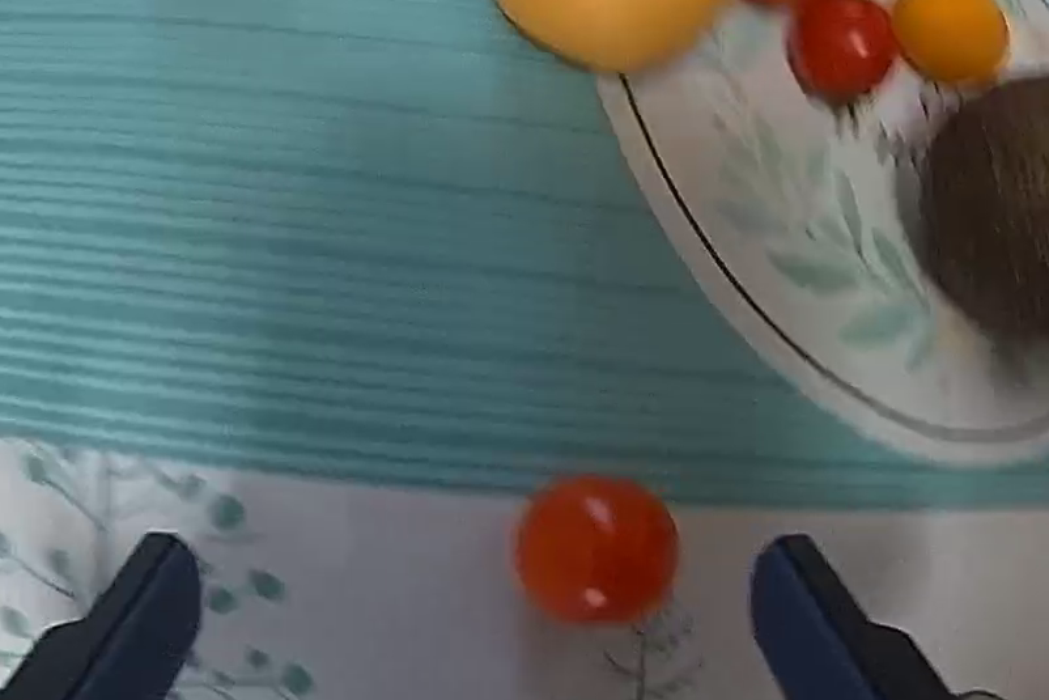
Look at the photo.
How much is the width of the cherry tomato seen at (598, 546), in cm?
about 2.8 cm

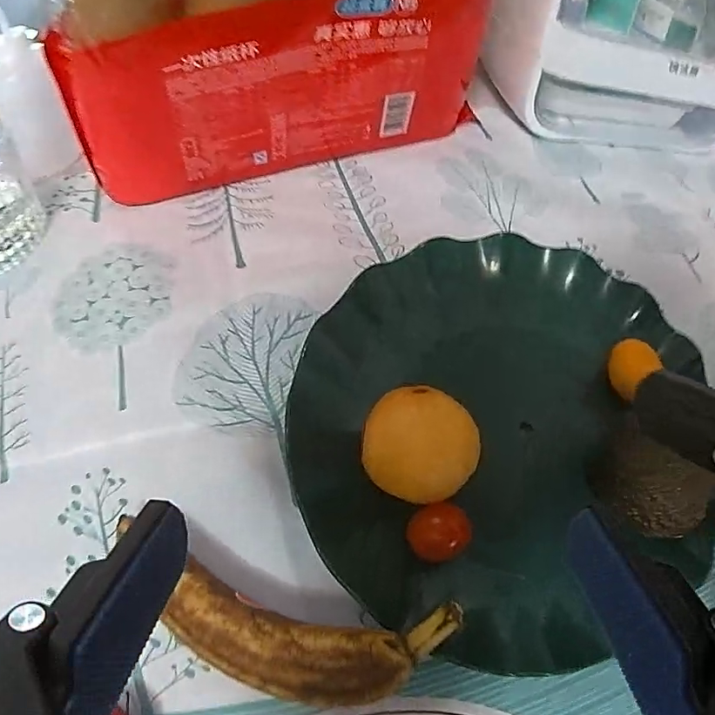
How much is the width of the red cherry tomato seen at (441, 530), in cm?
about 2.8 cm

